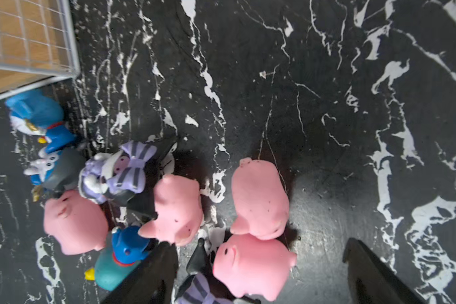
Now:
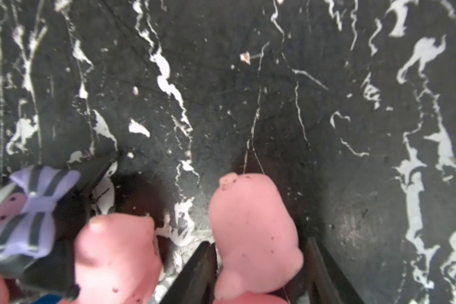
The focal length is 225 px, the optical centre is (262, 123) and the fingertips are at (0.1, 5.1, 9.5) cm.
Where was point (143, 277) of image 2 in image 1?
[192, 217]
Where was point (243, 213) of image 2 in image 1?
[252, 184]
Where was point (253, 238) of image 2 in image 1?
[257, 200]
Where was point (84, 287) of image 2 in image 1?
[159, 215]
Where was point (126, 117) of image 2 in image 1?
[184, 113]
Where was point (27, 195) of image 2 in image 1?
[130, 158]
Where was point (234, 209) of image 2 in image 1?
[247, 181]
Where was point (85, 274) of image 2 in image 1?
[160, 208]
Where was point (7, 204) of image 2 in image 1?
[119, 162]
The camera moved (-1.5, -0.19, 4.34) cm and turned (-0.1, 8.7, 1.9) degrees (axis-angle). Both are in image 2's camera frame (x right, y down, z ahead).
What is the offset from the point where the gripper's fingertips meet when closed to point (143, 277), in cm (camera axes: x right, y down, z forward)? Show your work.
Same point in image 1: (192, 217)
Lens distortion: small
With the camera's turn undone = (192, 217) rotated by (0.1, -8.7, -1.9) degrees = (156, 225)
Shift in y = 225 - 277 = -52 px
Pixels from centre = 225 - 123 = 102 px
Depth = (focal length × move down - pixels from centre × move ahead) / shift = (225 × (-0.19) - 102 × 4.34) / (-52) = (-42.75 - 442.68) / (-52) = -485.43 / (-52) = 9.3 cm
Right of the camera ≈ -4.9 cm
Down from the camera ≈ 6.0 cm
Offset = (right, down, depth) - fingertips = (-4.9, 6.0, 9.3) - (0.1, 5.1, 9.5) = (-5.0, 0.9, -0.2) cm
Is that point where the fingertips would close? maybe
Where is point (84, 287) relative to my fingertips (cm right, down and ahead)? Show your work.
Same point in image 1: (159, 215)
Lens distortion: small
With the camera's turn undone = (159, 215) rotated by (0.1, -8.7, -1.9) degrees = (118, 227)
Shift in y = 227 - 287 = -60 px
Pixels from centre = 227 - 123 = 104 px
Depth = (focal length × move down - pixels from centre × move ahead) / shift = (225 × (-0.19) - 104 × 4.34) / (-60) = (-42.75 - 451.36) / (-60) = -494.11 / (-60) = 8.2 cm
Right of the camera ≈ -6.5 cm
Down from the camera ≈ 5.6 cm
Offset = (right, down, depth) - fingertips = (-6.5, 5.6, 8.2) - (0.1, 5.1, 9.5) = (-6.6, 0.5, -1.3) cm
Is that point where the fingertips would close? no
